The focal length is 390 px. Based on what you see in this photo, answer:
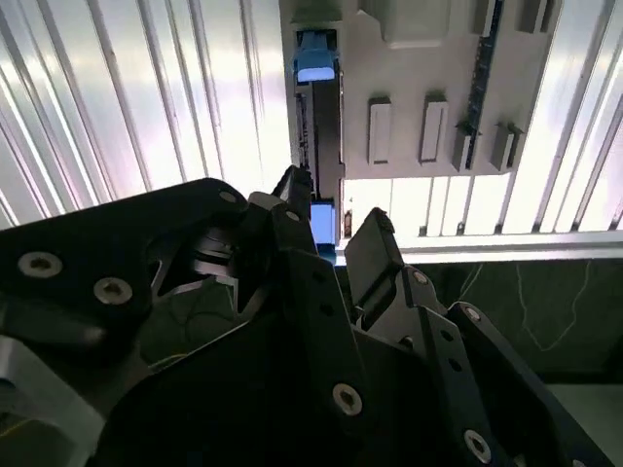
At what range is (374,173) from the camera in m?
0.363

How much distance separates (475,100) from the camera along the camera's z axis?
31.2cm

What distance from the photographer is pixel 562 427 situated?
86mm

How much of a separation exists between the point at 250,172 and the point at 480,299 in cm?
145.5

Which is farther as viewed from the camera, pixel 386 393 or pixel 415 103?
pixel 415 103

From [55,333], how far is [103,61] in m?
0.331

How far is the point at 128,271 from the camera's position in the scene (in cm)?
7.3

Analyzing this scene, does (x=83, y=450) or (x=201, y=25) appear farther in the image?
(x=201, y=25)

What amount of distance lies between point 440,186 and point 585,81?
0.476 ft

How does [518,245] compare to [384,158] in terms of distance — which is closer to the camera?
[384,158]

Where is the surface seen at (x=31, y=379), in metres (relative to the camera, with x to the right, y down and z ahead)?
(-0.045, 0.024, 0.062)

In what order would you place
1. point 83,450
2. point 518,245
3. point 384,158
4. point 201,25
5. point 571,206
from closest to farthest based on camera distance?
point 83,450
point 201,25
point 384,158
point 571,206
point 518,245

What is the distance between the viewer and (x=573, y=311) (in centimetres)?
161.7

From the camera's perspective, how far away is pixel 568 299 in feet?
5.183

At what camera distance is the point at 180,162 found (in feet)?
1.217

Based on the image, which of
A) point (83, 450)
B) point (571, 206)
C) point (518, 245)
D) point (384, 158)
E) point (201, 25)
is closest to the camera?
point (83, 450)

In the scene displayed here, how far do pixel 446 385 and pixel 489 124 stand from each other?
0.313 meters

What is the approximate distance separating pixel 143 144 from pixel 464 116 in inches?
11.51

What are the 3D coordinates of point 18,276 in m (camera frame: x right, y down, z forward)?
(-0.047, 0.008, 0.062)

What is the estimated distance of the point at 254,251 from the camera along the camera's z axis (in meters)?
0.112

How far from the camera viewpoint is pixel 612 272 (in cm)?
151.4

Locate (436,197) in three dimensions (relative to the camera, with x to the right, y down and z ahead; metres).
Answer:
(0.127, -0.034, 0.386)

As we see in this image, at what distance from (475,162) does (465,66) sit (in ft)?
0.288
